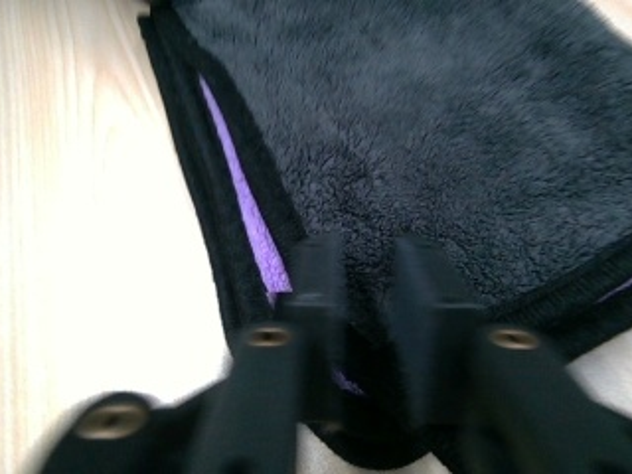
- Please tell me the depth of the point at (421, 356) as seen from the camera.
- 76 mm
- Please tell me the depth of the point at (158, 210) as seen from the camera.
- 149 mm
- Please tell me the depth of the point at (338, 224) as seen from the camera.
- 122 mm
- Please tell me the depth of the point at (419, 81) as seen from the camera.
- 164 mm
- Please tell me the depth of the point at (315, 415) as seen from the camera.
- 76 mm
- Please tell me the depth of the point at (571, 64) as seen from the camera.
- 161 mm
